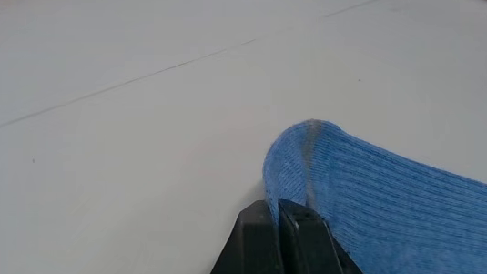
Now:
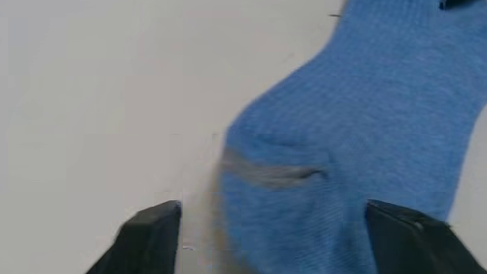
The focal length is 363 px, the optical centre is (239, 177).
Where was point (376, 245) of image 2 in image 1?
on the gripper
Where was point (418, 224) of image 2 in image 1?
on the gripper
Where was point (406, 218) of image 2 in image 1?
on the gripper
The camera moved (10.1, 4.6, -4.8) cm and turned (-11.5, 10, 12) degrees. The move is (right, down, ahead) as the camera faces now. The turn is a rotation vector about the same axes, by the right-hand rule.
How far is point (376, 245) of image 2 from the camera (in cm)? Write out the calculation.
Match in image 1: it moves with the camera, so can't triangulate
Depth by eye ≈ 8.7 cm
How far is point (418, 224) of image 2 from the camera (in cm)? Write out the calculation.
Match in image 1: it moves with the camera, so can't triangulate
Depth by eye ≈ 7.5 cm
